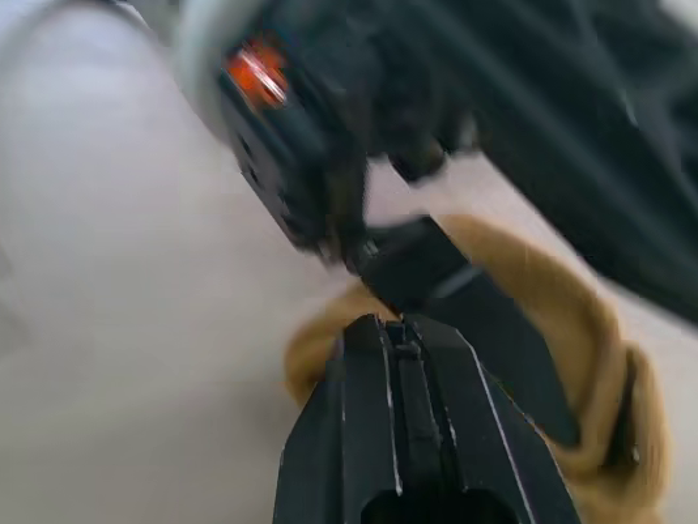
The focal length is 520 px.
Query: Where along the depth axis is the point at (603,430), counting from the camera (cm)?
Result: about 11.2 centimetres
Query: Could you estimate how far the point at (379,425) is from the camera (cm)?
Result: about 6.3 centimetres
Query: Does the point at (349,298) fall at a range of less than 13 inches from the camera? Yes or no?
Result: yes
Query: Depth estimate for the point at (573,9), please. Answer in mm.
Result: about 64 millimetres
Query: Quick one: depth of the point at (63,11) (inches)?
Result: about 9.9 inches
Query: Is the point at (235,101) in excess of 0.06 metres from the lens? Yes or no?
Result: yes
